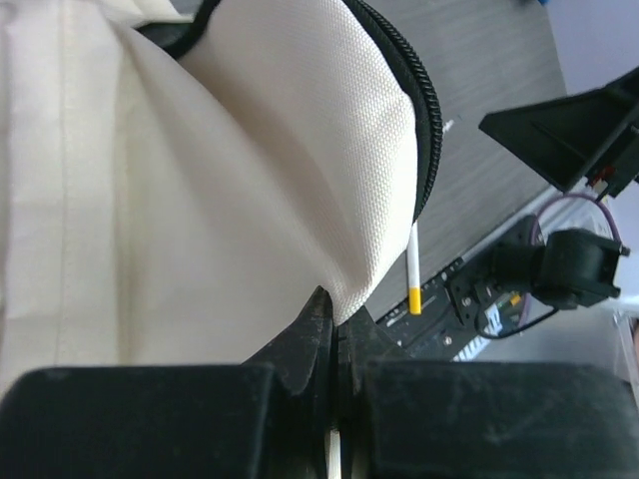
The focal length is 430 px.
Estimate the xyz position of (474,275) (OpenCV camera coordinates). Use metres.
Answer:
(0.199, 0.047, 0.542)

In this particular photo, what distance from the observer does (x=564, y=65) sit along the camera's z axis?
65.6 cm

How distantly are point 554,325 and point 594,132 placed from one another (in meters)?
0.483

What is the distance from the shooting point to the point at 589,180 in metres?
0.275

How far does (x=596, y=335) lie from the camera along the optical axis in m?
0.716

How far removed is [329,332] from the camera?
9.7cm

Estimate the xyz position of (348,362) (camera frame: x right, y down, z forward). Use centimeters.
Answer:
(0.6, 2.3, 8.0)

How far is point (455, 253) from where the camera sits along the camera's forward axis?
0.535m

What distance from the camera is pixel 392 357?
0.082 metres

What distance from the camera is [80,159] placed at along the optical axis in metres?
0.301

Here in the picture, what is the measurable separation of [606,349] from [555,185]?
635 mm

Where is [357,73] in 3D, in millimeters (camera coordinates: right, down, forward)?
(11, -48, 123)

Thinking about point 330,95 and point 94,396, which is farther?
point 330,95

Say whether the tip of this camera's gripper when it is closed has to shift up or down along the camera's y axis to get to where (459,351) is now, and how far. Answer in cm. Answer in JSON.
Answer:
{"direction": "down", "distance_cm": 12.3}

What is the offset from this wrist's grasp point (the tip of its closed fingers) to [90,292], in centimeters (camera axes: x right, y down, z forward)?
(-16.0, 1.7, 15.0)

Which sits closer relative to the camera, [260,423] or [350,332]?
[260,423]

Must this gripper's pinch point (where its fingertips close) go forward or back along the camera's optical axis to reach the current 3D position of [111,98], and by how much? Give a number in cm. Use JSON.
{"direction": "forward", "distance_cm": 14.9}

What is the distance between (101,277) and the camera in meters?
0.301

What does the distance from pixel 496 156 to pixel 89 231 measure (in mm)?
492

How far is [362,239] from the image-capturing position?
121mm

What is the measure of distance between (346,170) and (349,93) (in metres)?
0.022

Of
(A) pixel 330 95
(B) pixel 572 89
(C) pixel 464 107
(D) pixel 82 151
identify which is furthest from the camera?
(B) pixel 572 89

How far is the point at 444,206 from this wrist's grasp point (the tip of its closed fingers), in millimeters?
406

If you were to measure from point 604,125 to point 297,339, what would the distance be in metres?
0.254

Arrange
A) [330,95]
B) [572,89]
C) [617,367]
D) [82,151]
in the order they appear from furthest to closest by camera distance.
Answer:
[617,367]
[572,89]
[82,151]
[330,95]

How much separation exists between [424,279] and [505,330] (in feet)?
0.567

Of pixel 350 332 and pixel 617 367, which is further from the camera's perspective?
pixel 617 367
